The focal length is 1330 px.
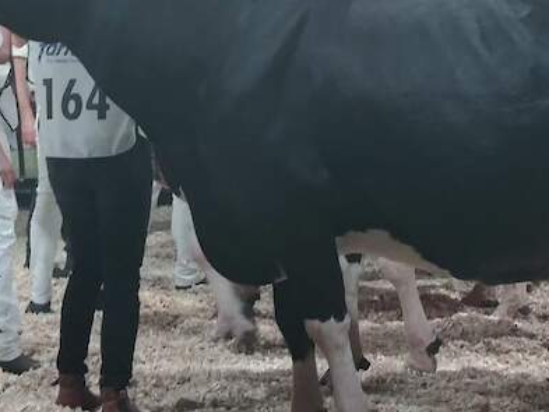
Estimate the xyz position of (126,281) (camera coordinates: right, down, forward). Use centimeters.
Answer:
(-53, 27, 479)

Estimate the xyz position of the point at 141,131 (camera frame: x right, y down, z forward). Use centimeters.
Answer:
(-48, -27, 480)

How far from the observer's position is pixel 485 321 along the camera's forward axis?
6.35 meters

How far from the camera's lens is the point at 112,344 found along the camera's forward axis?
4756 mm

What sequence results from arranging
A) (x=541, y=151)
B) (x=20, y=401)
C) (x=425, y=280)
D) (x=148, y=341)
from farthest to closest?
(x=425, y=280) → (x=148, y=341) → (x=20, y=401) → (x=541, y=151)

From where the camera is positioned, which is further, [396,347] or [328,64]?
[396,347]

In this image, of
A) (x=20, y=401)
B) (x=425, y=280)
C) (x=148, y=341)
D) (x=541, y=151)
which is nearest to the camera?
(x=541, y=151)

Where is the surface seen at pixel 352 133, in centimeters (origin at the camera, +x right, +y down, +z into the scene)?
(25, -23, 420)

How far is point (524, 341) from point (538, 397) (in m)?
1.05

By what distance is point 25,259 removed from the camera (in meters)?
8.84

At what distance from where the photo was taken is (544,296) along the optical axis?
7.10 meters

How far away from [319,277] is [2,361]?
197cm

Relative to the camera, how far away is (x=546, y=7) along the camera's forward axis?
4.23m

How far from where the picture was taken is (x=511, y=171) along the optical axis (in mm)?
4166

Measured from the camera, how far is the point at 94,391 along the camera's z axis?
17.3ft

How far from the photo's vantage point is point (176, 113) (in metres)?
4.43

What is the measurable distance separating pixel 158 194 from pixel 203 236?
22.2ft

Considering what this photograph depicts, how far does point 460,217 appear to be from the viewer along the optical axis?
4.21 meters

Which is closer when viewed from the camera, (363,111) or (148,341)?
(363,111)

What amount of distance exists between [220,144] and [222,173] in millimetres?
96

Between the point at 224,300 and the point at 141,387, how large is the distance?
995 mm

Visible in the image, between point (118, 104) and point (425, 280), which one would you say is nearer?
point (118, 104)

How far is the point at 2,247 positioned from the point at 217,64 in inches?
73.3
